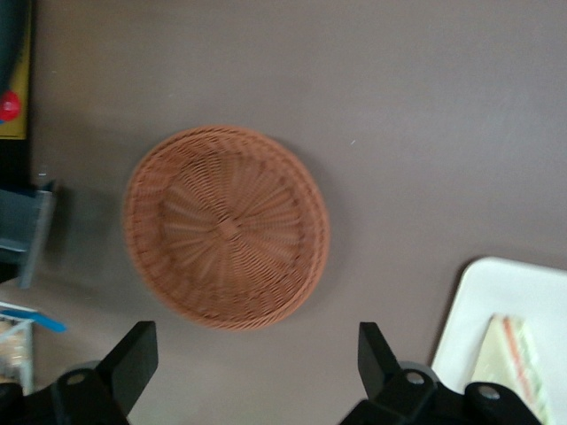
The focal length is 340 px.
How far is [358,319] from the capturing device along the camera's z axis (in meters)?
0.531

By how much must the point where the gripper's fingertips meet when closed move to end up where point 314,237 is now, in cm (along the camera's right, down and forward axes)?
(5.0, -2.5, 29.7)

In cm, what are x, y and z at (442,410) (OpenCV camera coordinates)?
(4.5, 5.5, 9.7)

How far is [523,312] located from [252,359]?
1.371 feet

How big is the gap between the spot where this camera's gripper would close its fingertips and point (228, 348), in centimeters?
45.7

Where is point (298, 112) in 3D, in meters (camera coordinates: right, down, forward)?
(0.017, -0.144, 0.470)

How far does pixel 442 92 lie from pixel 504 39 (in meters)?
0.089

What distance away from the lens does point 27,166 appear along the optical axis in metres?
0.539

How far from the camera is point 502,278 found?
1.578 ft

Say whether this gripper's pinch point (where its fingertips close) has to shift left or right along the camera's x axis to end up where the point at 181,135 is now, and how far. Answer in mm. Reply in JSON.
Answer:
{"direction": "left", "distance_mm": 123}

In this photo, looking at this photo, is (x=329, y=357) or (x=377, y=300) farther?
(x=329, y=357)

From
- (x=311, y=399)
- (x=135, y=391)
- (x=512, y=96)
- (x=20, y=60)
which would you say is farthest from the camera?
(x=311, y=399)

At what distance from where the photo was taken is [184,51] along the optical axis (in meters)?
0.472

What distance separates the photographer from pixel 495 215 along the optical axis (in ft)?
1.525

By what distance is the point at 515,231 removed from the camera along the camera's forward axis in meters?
0.466

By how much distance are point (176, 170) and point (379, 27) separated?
331 mm

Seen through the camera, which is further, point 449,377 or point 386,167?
point 449,377

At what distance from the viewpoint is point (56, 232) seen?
572mm

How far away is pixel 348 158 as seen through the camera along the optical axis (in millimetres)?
475

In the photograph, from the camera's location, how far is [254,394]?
1.948 ft

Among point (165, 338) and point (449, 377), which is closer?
point (449, 377)

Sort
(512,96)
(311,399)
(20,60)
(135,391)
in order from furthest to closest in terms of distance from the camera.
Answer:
(311,399)
(20,60)
(512,96)
(135,391)

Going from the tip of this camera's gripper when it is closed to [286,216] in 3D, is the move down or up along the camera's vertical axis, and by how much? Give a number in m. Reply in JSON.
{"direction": "up", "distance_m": 0.053}

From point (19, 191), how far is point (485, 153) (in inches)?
25.57

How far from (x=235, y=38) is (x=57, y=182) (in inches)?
14.32

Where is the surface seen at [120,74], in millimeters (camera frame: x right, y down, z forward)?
(-238, -205, 493)

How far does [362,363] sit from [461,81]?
420 millimetres
